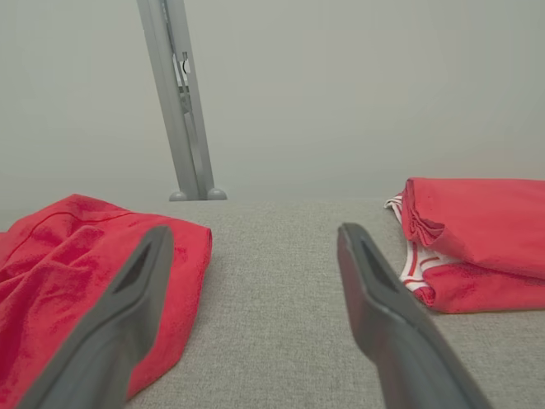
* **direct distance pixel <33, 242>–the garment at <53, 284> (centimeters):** 5.2
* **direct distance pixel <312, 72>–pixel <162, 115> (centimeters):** 28.0
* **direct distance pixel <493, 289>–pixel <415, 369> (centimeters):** 24.0
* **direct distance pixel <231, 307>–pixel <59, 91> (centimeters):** 64.3
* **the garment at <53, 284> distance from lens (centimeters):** 23.0
